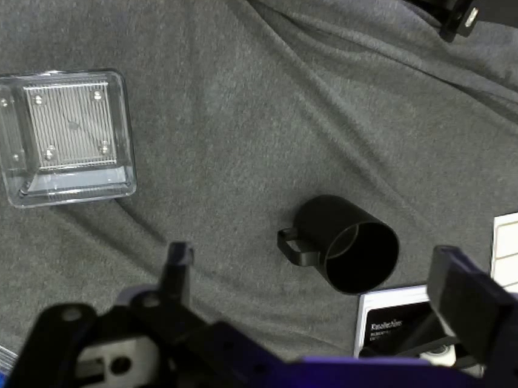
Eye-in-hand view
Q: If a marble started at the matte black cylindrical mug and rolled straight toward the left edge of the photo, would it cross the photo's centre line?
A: yes
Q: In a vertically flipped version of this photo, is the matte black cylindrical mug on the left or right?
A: right
